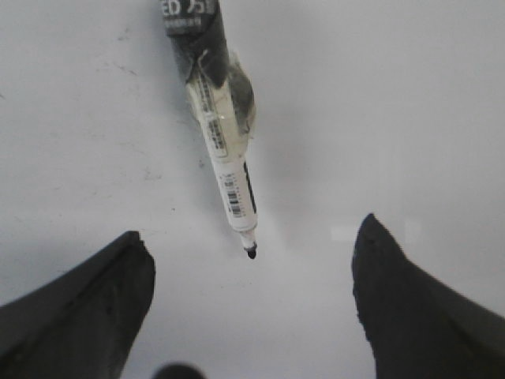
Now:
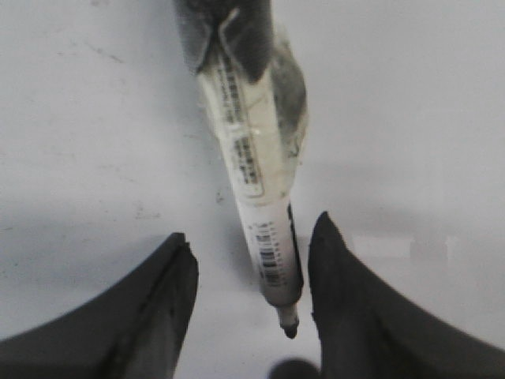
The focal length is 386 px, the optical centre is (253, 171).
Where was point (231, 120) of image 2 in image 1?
[206, 110]
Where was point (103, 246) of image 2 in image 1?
[122, 200]
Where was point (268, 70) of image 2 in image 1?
[226, 81]
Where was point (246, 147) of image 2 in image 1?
[215, 126]
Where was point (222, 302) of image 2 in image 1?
[205, 240]
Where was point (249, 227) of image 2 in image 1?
[220, 177]
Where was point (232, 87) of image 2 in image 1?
[206, 90]
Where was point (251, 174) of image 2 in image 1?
[219, 142]
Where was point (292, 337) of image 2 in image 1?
[253, 257]
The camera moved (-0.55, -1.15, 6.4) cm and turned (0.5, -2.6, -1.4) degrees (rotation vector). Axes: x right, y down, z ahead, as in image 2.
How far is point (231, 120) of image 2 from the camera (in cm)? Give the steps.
Match in image 1: (206, 110)
Lens distortion: small
Without the rotation = (206, 110) rotated by (-0.5, 2.6, 1.4) degrees = (225, 113)
Shift in y = 113 - 120 = -7 px, too small to triangulate
Estimated depth ≈ 8.7 cm
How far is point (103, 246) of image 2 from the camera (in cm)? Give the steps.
Match in image 1: (122, 200)
Lens distortion: small
Without the rotation = (122, 200) rotated by (-0.5, 2.6, 1.4) degrees = (140, 200)
Shift in y = 200 - 246 = -46 px
Pixels from centre = 200 - 171 = 29 px
Depth = (focal length * move down - pixels from centre * move ahead) / shift = (386 * (-1.15) - 29 * 6.4) / (-46) = (-443.9 - 185.6) / (-46) = -629.5 / (-46) = 13.7 cm
